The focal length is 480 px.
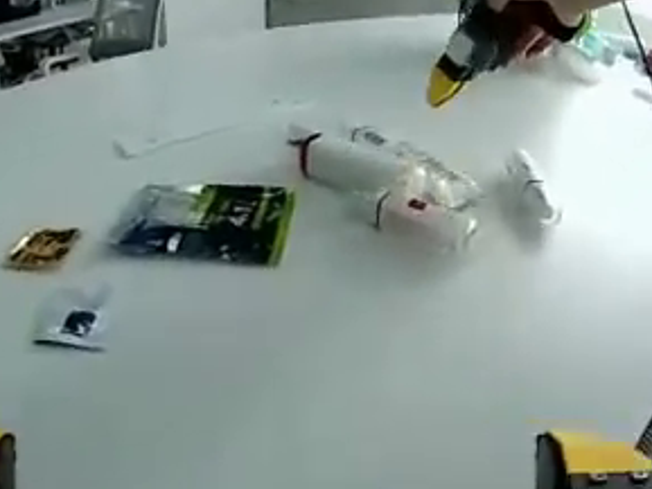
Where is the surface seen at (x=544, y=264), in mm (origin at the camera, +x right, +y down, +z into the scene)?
(187, 18, 376)

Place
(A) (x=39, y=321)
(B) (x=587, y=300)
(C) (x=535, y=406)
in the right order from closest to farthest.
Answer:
(C) (x=535, y=406), (A) (x=39, y=321), (B) (x=587, y=300)

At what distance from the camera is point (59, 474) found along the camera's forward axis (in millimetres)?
212

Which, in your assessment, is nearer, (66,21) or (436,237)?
(436,237)

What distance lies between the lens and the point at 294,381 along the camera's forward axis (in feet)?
0.917

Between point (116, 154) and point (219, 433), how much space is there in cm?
41.8

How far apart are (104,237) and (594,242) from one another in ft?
1.495

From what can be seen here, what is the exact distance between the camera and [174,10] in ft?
8.350

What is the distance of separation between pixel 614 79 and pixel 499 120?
23.35 inches

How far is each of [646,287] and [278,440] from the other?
33.3 cm

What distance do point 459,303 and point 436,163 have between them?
223 millimetres

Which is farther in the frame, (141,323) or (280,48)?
(280,48)

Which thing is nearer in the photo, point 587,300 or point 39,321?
point 39,321

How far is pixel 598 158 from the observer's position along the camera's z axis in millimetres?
560

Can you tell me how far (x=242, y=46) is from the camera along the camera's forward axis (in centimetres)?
103.0

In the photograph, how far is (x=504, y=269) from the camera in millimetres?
371

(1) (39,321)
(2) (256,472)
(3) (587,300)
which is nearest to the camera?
(2) (256,472)

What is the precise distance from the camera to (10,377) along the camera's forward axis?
0.857 ft

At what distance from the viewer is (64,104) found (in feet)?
2.371

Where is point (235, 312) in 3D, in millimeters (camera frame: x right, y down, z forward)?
(-63, 48, 327)

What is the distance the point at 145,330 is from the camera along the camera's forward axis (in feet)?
1.015

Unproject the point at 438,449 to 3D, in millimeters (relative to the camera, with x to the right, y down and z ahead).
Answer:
(64, 113, 241)

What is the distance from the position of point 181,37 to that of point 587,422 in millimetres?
2992
